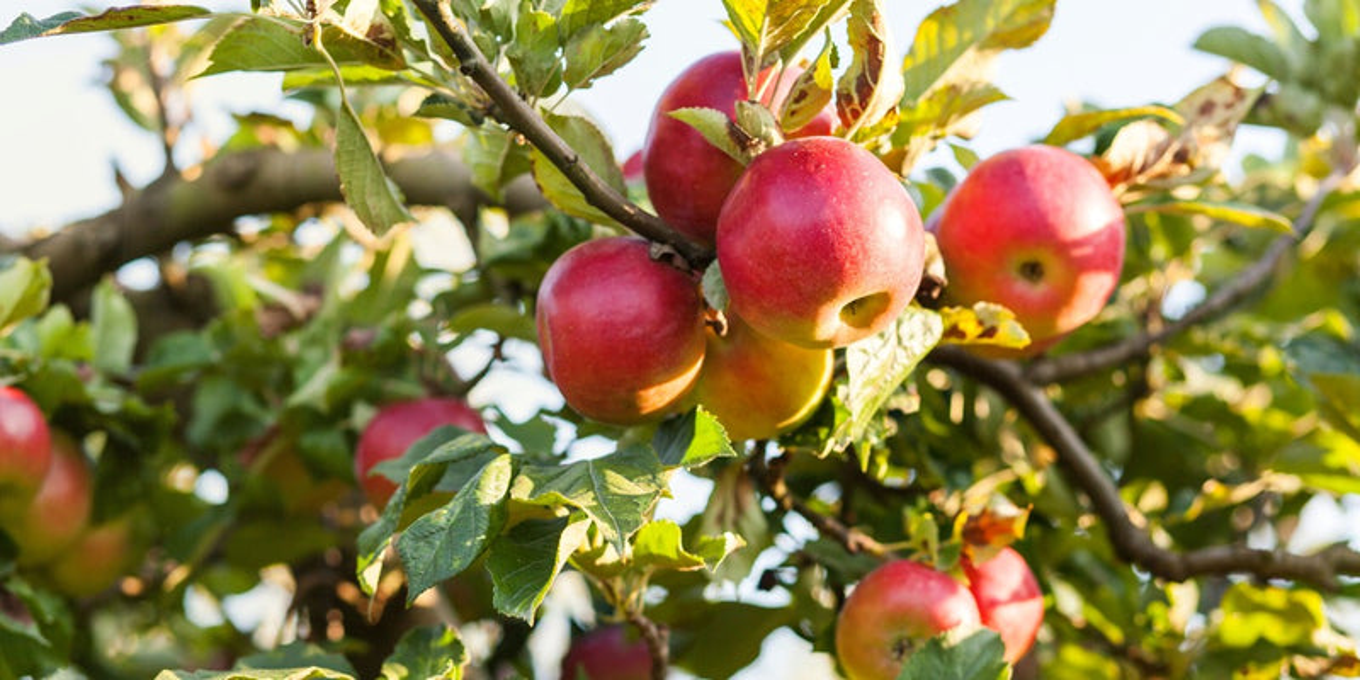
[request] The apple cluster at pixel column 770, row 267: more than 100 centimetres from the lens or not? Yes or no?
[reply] no
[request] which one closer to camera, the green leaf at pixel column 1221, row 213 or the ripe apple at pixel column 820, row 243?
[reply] the ripe apple
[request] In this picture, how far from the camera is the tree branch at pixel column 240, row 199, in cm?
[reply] 113.1 centimetres
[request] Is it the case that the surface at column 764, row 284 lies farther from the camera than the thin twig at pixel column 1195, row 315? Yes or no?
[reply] no
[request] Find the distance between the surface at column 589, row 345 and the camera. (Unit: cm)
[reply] 67.8 centimetres
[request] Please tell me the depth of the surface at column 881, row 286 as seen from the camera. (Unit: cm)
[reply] 64.2 centimetres
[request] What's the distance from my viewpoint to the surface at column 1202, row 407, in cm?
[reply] 104.1 centimetres
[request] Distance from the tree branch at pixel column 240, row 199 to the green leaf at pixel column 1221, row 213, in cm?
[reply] 57.6 centimetres
